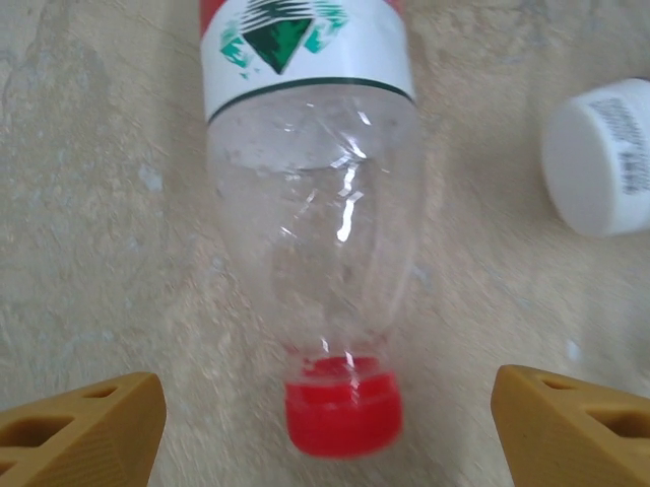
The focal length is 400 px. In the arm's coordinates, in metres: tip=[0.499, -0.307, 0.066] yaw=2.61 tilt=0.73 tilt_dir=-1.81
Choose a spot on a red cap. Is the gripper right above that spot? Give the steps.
Red cap: pixel (344, 414)
Going straight down, the gripper lands at: (328, 383)
Error right in the image ≈ 0.003 m
Error up in the image ≈ -0.007 m
Image right, in the arm's axes = (cos(yaw), sin(yaw)) = (cos(2.61), sin(2.61)) = (-0.862, 0.507)
Image up, in the arm's axes = (-sin(yaw), cos(yaw)) = (-0.507, -0.862)
Move = error right · image right + error up · image up = 0.003 · (-0.862, 0.507) + (-0.007) · (-0.507, -0.862) = (0.001, 0.008) m
Goal = tip + move = (0.499, -0.307) + (0.001, 0.008) = (0.500, -0.299) m
Length of the move = √(0.001² + 0.008²) = 0.008 m
Lined up (within 0.02 m)? 0.008 < 0.02, so yes
